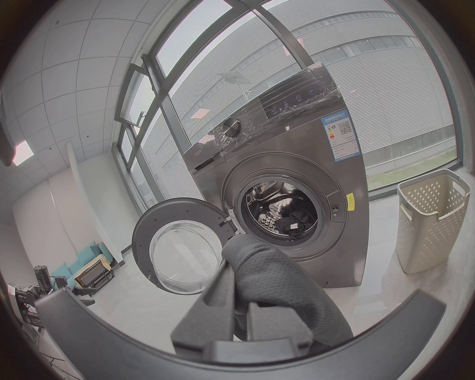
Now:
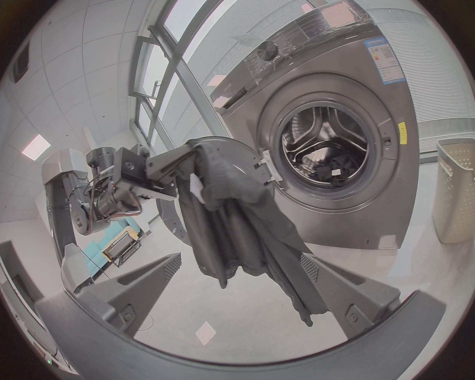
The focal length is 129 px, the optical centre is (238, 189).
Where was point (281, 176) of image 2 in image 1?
[244, 230]
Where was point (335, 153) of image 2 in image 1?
[297, 203]
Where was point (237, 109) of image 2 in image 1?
[206, 173]
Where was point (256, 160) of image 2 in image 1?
[221, 219]
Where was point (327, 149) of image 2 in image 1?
[291, 199]
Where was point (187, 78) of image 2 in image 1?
[169, 114]
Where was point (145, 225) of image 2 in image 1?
[118, 255]
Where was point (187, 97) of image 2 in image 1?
[169, 133]
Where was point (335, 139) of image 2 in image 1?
[297, 192]
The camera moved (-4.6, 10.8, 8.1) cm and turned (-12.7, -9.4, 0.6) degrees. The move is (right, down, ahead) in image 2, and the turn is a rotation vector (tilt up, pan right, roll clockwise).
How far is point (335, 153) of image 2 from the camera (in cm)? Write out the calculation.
Match in image 1: (297, 203)
Lens distortion: too large to triangulate
Estimated depth: about 53.5 cm
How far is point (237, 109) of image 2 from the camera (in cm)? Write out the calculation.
Match in image 1: (206, 173)
Lens distortion: too large to triangulate
Estimated depth: about 41.5 cm
